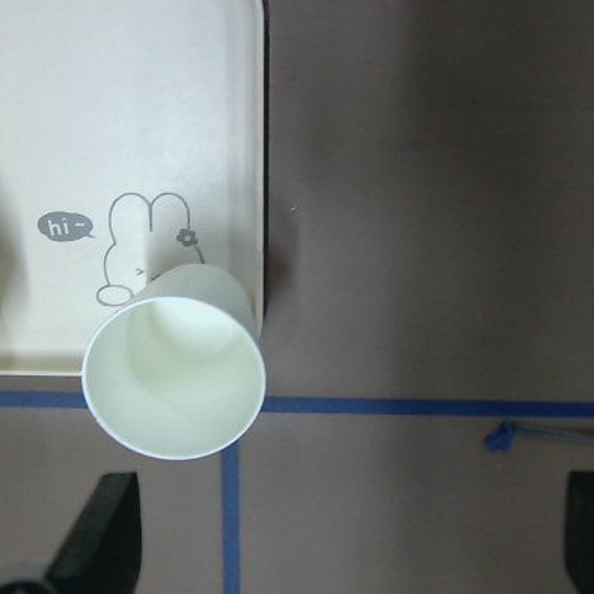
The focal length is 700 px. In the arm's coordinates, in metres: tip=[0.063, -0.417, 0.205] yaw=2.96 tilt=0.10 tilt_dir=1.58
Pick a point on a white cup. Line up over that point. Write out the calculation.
White cup: at (172, 379)
Going straight down, the gripper lands at: (323, 256)
Offset right in the image ≈ -0.080 m
Offset up in the image ≈ -0.057 m
Image right, in the arm's axes = (cos(yaw), sin(yaw)) = (cos(2.96), sin(2.96)) = (-0.984, 0.181)
Image up, in the arm's axes = (-sin(yaw), cos(yaw)) = (-0.181, -0.984)
Move = offset right · image right + offset up · image up = -0.080 · (-0.984, 0.181) + (-0.057) · (-0.181, -0.984) = (0.089, 0.042) m
Target = tip + move = (0.063, -0.417) + (0.089, 0.042) = (0.152, -0.375) m
Length of the move = √(0.089² + 0.042²) = 0.098 m
Lined up to begin with (within 0.02 m)? 0.098 ≥ 0.02, so no
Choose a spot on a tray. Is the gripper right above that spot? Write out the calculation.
Tray: at (88, 160)
Going straight down, the gripper lands at: (323, 256)
Offset right in the image ≈ -0.119 m
Offset up in the image ≈ 0.054 m
Image right, in the arm's axes = (cos(yaw), sin(yaw)) = (cos(2.96), sin(2.96)) = (-0.984, 0.181)
Image up, in the arm's axes = (-sin(yaw), cos(yaw)) = (-0.181, -0.984)
Move = offset right · image right + offset up · image up = -0.119 · (-0.984, 0.181) + 0.054 · (-0.181, -0.984) = (0.107, -0.075) m
Target = tip + move = (0.063, -0.417) + (0.107, -0.075) = (0.170, -0.492) m
Length of the move = √(0.107² + (-0.075)²) = 0.131 m
Lined up (within 0.02 m)? 0.131 ≥ 0.02, so no
